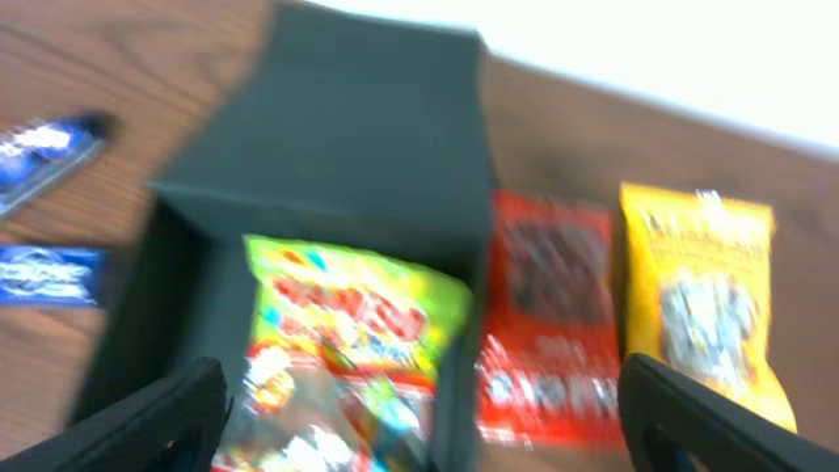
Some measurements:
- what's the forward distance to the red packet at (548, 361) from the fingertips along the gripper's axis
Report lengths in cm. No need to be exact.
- About 14 cm along the axis.
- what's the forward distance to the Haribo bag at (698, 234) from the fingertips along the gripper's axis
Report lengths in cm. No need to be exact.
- About 22 cm along the axis.
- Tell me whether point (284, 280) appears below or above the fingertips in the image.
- Point (284, 280) appears above the fingertips in the image.
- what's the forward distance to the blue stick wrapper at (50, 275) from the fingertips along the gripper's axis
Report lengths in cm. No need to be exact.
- About 16 cm along the axis.
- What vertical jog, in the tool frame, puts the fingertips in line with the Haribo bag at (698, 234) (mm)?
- The up/down move of the end effector in its own frame that lines it up with the Haribo bag at (698, 234) is 62 mm down.
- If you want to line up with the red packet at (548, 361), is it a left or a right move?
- For the red packet at (548, 361), it's right.
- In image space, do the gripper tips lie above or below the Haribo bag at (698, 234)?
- The gripper tips appear below the Haribo bag at (698, 234) in the shot.
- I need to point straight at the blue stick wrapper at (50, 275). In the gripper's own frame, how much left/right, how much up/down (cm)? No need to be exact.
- It's 24 cm to the left and 7 cm down.
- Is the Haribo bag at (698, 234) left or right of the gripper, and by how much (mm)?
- About 213 mm to the right.
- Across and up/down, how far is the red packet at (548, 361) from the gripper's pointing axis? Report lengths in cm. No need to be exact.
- To line the gripper up with the red packet at (548, 361) in its own frame, it should move 9 cm to the right and 12 cm down.
